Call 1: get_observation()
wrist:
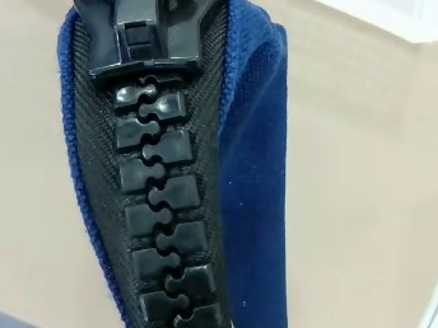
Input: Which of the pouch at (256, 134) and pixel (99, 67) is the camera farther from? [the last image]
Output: pouch at (256, 134)
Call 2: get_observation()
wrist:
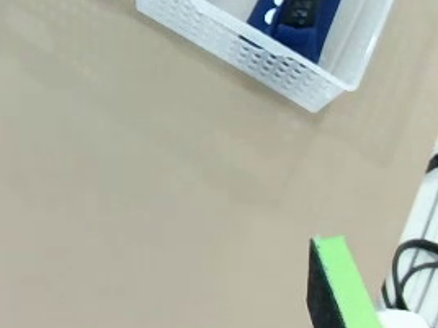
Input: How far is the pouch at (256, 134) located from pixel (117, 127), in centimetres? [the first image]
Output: 6.0
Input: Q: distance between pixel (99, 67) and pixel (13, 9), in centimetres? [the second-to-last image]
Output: 42.9
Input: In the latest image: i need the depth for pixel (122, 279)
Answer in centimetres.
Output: 45.2
